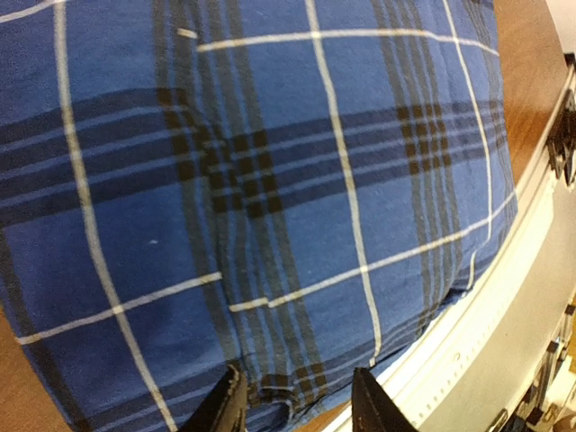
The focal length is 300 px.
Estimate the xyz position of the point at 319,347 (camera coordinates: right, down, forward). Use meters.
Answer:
(0.012, 0.066, 0.154)

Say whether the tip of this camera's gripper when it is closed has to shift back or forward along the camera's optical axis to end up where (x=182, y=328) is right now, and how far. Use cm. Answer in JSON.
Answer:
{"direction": "forward", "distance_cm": 2.5}

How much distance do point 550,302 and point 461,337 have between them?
34.7 cm

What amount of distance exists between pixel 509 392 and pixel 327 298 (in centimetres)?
52.0

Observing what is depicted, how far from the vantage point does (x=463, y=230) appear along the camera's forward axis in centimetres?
17.3

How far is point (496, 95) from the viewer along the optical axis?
19.0 centimetres

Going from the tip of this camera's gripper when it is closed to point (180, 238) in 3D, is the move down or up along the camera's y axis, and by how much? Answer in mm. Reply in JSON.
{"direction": "up", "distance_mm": 48}

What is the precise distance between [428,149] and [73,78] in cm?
17.4

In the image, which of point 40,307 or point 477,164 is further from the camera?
point 477,164

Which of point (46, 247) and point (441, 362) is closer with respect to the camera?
point (46, 247)

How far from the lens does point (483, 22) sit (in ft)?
0.59

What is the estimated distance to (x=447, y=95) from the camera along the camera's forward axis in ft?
0.52

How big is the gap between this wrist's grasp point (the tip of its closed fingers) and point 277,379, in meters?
0.06

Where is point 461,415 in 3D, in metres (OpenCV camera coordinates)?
(0.216, 0.248, 0.302)

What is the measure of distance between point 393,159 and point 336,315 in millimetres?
88

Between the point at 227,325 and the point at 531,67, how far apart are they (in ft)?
1.41

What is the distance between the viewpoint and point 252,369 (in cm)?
13.5

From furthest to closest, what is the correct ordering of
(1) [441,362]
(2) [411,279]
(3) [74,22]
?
(1) [441,362] → (2) [411,279] → (3) [74,22]

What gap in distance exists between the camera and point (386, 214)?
6.16 inches

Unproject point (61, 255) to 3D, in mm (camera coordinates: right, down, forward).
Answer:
(-86, 11, 88)

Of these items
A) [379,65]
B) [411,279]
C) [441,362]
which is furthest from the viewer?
[441,362]

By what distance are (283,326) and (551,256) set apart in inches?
18.29

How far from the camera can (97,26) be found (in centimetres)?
7.9

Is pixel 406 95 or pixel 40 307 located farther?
pixel 406 95

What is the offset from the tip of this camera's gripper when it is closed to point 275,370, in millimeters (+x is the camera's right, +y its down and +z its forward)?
(-11, 20, 48)

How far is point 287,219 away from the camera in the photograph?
141 mm

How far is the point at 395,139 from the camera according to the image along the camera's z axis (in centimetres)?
15.1
